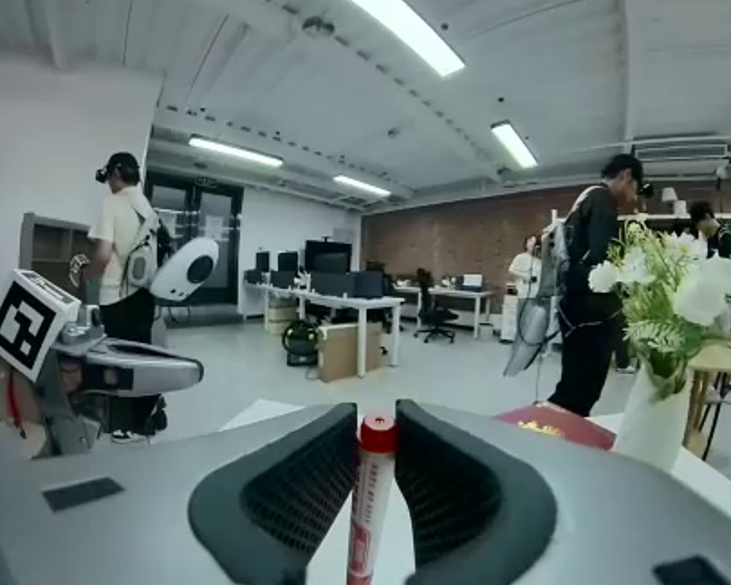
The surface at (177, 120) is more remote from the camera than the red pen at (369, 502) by 2.4 m.
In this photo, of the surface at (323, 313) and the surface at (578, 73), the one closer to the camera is the surface at (578, 73).
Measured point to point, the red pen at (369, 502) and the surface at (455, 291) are 4.8 m apart.
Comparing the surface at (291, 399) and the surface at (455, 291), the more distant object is the surface at (455, 291).
